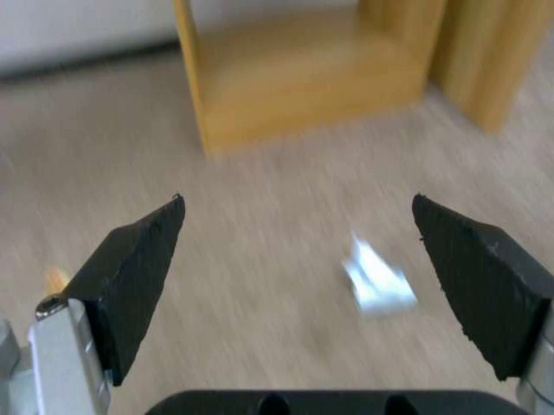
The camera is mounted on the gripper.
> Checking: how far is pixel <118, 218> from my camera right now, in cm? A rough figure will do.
around 52 cm
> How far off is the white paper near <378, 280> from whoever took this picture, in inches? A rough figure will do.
around 17 in
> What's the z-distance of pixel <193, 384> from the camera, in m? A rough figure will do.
around 0.38 m
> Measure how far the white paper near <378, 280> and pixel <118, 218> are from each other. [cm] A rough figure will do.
around 47 cm
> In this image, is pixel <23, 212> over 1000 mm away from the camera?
no
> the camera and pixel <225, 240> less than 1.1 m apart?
yes
